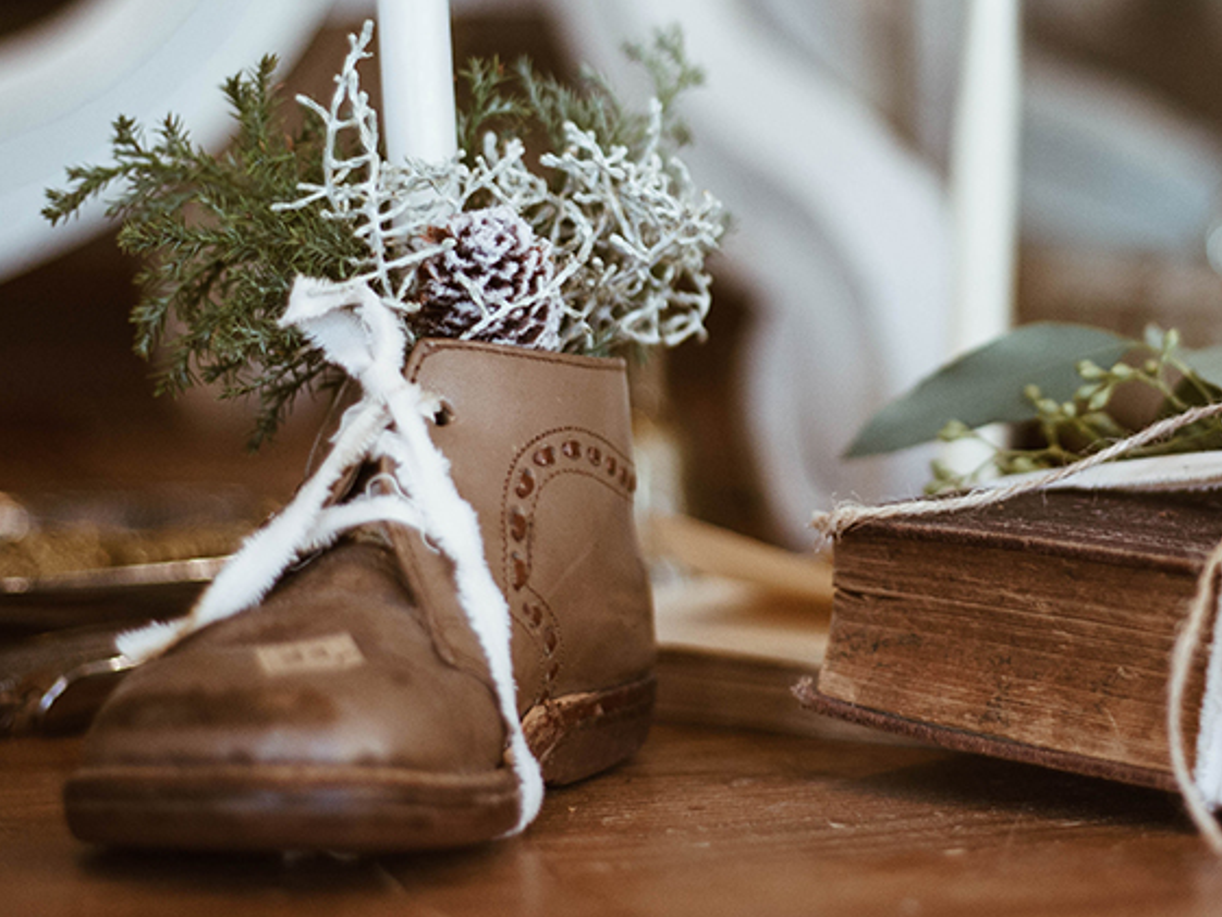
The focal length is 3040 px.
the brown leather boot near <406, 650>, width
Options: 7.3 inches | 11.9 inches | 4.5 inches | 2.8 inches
2.8 inches
